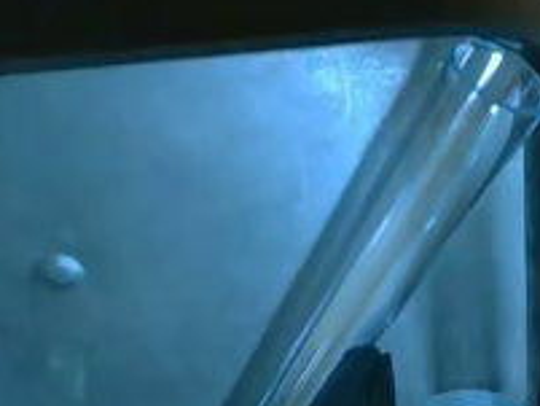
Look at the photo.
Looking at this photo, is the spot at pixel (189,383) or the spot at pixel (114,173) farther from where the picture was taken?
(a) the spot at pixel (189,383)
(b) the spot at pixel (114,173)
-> a
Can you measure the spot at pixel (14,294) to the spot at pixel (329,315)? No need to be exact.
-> 2 inches
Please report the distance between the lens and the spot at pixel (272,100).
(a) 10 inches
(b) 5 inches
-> b
